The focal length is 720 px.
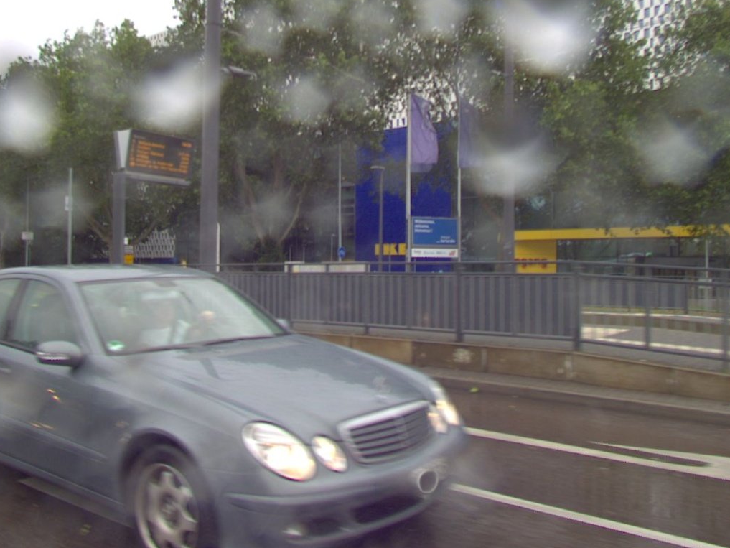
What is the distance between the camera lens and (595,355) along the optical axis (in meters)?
7.89

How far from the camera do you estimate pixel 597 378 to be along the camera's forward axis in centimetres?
768

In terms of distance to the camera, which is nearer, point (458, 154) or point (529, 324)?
point (529, 324)

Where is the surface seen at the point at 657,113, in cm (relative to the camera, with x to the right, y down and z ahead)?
(1534, -827, 3919)

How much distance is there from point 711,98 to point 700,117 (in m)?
1.09

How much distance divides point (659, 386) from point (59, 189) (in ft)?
182

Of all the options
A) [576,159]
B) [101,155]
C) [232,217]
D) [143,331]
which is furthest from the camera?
[232,217]

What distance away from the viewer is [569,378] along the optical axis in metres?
7.89

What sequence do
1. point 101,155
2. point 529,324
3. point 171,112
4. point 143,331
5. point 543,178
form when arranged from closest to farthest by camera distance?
point 143,331 → point 529,324 → point 543,178 → point 171,112 → point 101,155

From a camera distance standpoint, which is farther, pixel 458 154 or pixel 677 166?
pixel 458 154

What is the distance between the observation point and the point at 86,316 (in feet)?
13.1

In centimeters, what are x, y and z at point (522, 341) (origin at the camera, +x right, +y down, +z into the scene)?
(187, 78, 882)

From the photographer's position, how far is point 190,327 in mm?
5305

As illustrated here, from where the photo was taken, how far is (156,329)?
201 inches

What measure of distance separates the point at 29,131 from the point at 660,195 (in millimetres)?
39932

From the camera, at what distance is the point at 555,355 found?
8018mm

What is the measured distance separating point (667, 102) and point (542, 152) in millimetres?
6707

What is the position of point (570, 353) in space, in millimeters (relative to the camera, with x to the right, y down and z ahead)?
(2190, 827, 7982)

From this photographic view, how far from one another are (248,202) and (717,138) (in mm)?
31519

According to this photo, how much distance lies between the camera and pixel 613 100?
38.6 m

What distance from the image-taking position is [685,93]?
3856 cm

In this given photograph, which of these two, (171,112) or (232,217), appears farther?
(232,217)

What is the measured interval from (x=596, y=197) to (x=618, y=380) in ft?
98.9
